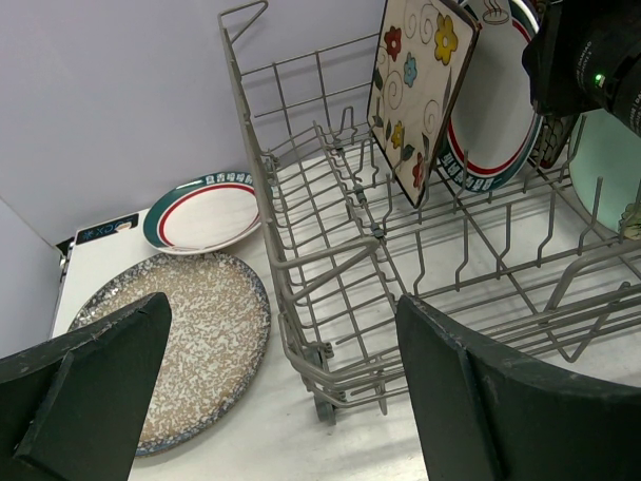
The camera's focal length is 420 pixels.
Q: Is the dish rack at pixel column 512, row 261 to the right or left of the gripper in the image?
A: right
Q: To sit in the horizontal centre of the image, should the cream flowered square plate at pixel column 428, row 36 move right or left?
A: left
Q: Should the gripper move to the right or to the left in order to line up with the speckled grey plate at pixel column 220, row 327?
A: left
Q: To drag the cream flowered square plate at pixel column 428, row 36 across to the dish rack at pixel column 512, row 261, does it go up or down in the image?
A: down
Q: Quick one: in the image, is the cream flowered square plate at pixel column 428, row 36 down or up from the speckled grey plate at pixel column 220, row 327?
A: up
